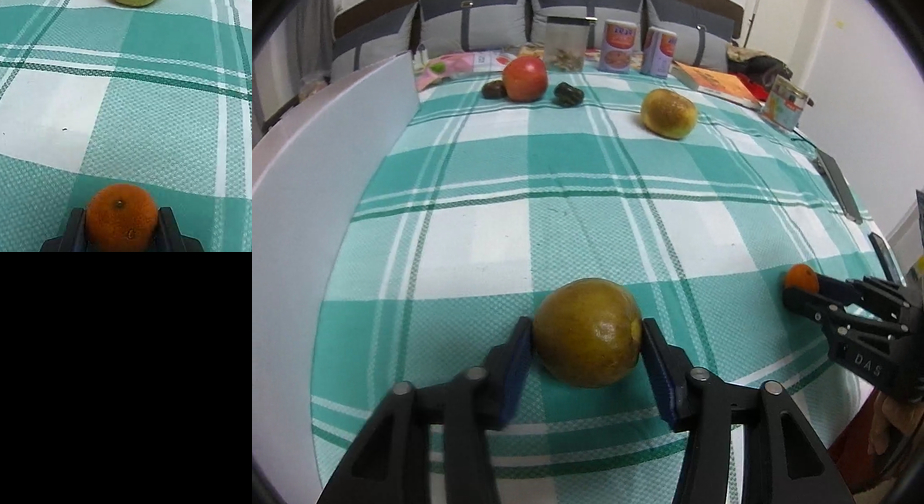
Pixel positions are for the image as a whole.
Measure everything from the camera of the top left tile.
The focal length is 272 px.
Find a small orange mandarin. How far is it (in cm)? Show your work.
Pixel: (120, 225)
Endpoints: (85, 221), (157, 221)
Size in pixels = 157 - 85 = 72 px
True size ~ 2.9 cm
Distance from the camera = focal length * true size / size in pixels = 272 * 2.9 / 72 = 11.0 cm
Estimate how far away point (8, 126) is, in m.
0.164
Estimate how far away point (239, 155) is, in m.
0.147
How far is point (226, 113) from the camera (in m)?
0.165
